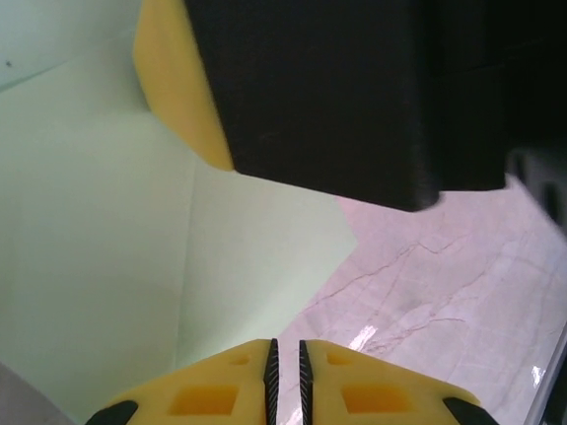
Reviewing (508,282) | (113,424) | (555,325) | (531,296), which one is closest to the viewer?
(113,424)

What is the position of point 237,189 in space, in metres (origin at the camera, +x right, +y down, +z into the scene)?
(-0.013, -0.006, 0.111)

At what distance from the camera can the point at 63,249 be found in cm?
8.5

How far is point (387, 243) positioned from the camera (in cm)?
15.3

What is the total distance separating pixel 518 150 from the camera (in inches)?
2.35

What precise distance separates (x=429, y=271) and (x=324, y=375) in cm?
11.7

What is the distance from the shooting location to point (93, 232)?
8.8cm

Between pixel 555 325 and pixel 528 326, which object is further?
pixel 555 325

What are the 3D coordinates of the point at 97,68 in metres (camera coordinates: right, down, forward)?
(-0.043, -0.033, 0.088)

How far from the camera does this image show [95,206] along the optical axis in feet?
0.290

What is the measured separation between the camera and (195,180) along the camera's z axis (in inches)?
4.07

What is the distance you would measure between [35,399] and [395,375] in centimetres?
7.5

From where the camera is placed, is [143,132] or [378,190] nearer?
[378,190]

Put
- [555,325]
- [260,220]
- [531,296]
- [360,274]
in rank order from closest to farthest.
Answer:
[260,220], [360,274], [531,296], [555,325]

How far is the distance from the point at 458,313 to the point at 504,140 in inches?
5.99

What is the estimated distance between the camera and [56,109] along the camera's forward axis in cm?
8.3

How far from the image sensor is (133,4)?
0.093m

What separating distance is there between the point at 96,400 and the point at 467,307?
171mm

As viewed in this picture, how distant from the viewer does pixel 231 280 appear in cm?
11.0

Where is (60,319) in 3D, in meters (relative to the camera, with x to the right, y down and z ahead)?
(-0.049, 0.024, 0.084)

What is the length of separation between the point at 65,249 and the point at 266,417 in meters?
0.056
